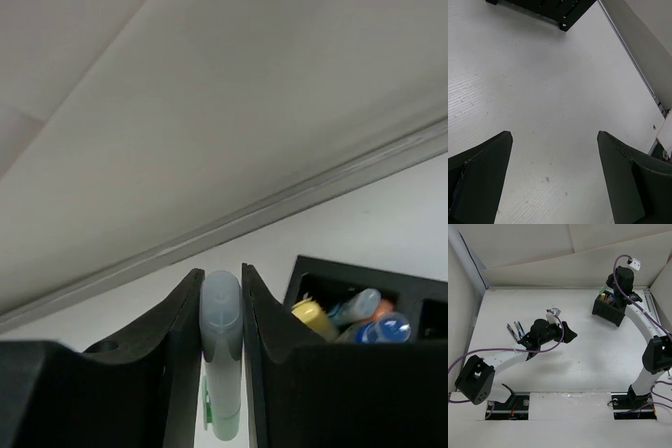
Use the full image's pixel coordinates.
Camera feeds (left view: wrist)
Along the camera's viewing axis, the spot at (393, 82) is 38.8 cm out.
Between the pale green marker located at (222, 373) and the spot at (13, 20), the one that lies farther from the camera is the spot at (13, 20).
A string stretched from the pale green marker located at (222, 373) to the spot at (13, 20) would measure 29.7 cm.
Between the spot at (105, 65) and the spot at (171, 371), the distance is 31.0 cm.
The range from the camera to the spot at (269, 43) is 32.2 cm.
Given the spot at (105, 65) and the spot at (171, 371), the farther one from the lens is the spot at (105, 65).
